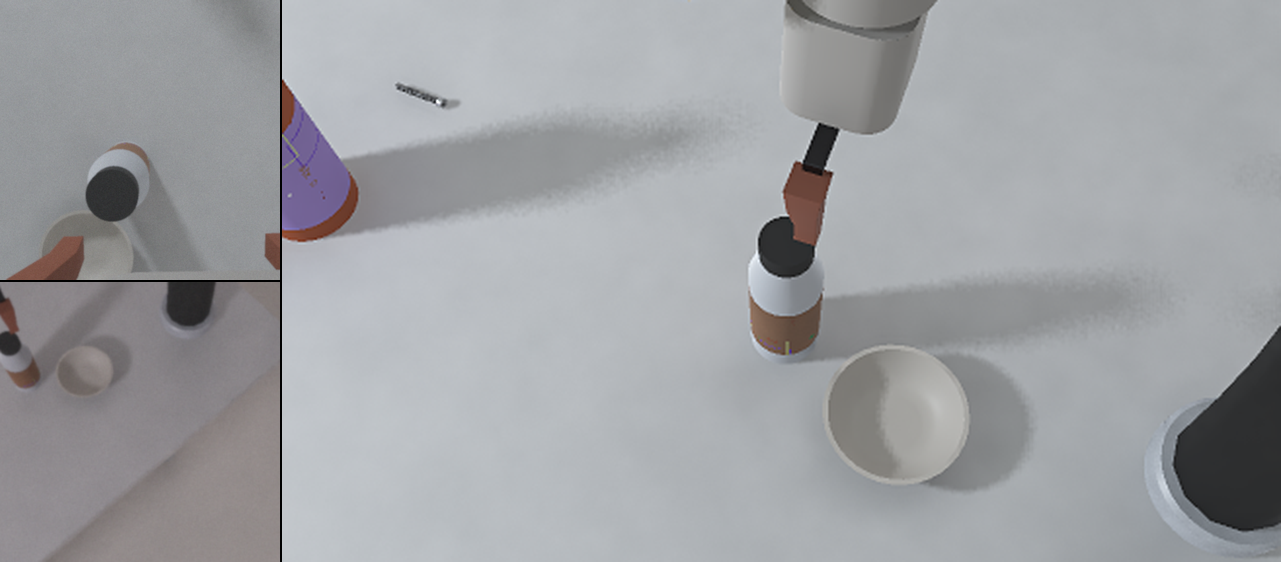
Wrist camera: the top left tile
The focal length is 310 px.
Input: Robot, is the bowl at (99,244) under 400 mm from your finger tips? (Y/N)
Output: Y
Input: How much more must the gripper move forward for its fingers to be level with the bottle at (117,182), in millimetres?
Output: 36 mm
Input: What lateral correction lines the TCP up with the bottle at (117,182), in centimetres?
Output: 2.8 cm to the left
